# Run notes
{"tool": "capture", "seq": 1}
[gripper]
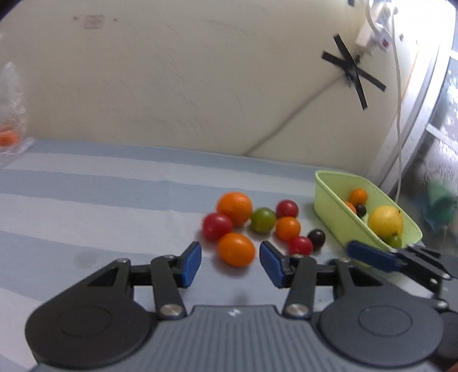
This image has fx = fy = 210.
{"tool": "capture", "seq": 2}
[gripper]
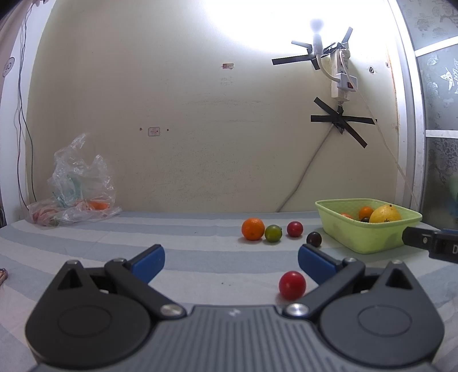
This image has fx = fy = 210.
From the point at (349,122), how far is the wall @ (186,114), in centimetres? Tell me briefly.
Estimated: 44.4 cm.
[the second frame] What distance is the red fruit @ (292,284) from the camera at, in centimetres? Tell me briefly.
The camera is 18.6 cm from the red fruit @ (292,284).
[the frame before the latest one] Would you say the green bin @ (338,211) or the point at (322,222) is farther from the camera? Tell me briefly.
The point at (322,222), I'd say.
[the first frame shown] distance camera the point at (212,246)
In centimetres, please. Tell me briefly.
The camera is 19.9 cm from the point at (212,246).
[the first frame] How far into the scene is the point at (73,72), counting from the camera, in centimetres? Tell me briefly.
Estimated at 22.6 cm.
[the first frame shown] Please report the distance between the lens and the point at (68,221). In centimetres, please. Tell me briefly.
16.4 cm or so.
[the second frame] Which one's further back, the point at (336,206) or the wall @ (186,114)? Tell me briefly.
I think the wall @ (186,114).
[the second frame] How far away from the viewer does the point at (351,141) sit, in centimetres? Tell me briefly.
Roughly 52.0 cm from the viewpoint.
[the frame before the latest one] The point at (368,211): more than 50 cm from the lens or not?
no
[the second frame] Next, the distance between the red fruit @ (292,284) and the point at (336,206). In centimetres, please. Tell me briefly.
approx 27.0 cm
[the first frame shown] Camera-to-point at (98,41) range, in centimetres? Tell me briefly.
Maybe 21.2 cm.
